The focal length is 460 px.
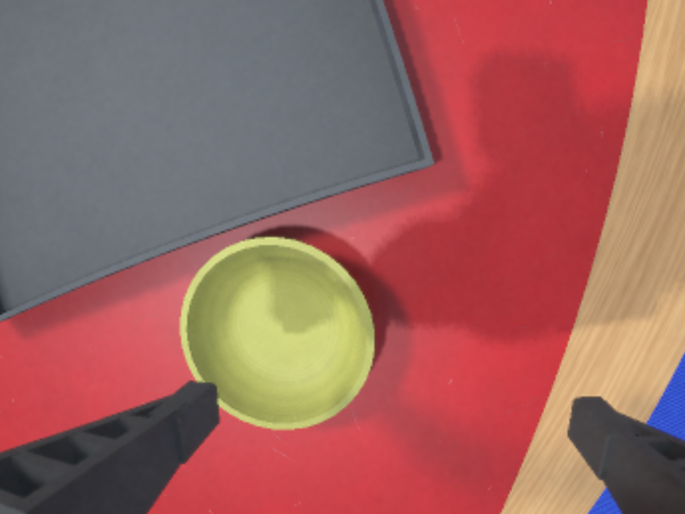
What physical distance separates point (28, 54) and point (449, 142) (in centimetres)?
22.5

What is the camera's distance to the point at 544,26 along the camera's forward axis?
0.179 meters

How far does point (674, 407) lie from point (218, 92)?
1.333 meters

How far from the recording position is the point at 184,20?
18.8 cm

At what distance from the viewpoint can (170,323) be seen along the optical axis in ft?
0.686

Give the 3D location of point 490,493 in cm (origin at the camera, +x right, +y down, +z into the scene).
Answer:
(7.5, 12.3, 20.9)

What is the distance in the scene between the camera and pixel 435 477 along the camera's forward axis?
8.26 inches

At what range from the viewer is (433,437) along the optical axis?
207 mm

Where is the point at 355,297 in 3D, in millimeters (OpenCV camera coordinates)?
(5, 16, 179)

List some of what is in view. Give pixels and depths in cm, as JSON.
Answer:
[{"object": "bowl", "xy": [277, 333], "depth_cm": 20.1}, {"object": "tray", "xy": [152, 40], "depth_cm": 19.0}]

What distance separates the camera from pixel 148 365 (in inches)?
8.39

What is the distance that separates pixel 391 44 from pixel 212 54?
82 mm

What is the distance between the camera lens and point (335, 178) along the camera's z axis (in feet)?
0.630

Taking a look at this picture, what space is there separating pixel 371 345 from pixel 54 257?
166 millimetres

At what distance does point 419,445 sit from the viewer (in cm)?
20.8
